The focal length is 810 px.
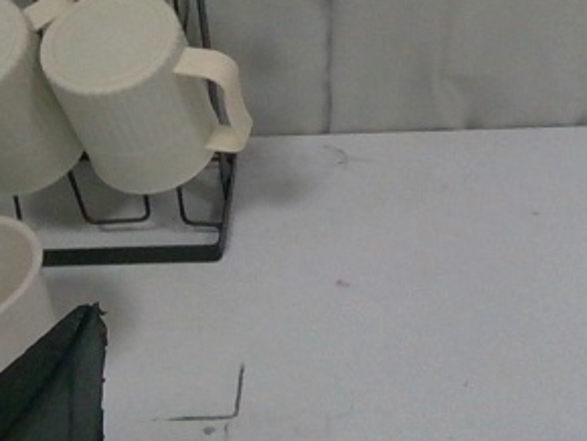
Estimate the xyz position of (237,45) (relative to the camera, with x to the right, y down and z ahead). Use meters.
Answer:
(-0.040, -0.126, 0.571)

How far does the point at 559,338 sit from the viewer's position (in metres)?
0.454

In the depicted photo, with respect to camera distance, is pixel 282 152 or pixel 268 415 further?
pixel 282 152

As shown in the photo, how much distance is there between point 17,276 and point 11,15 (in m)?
0.139

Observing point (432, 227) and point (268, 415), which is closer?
point (268, 415)

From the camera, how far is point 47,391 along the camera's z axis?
8.7cm

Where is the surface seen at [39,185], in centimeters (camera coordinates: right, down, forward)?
(-14.9, -2.2, 48.2)

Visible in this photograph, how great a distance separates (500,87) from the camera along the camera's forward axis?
1.966 feet

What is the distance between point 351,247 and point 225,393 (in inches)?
5.36

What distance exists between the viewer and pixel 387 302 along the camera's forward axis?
0.483m

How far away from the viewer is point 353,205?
1.841 feet

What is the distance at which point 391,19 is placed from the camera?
55.0cm

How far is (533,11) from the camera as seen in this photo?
54.8 cm

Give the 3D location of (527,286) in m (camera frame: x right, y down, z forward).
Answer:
(0.142, 0.039, 0.488)

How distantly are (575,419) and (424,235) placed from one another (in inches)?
6.36

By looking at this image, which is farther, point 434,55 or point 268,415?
point 434,55

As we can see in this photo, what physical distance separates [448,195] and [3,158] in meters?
0.292

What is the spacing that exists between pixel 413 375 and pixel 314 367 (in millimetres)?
53

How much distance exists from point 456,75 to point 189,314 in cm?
26.5

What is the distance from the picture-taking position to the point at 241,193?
580 millimetres

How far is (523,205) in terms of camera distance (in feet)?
1.807

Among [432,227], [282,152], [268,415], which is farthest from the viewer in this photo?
[282,152]

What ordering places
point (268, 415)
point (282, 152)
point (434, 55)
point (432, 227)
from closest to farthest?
point (268, 415) < point (432, 227) < point (434, 55) < point (282, 152)
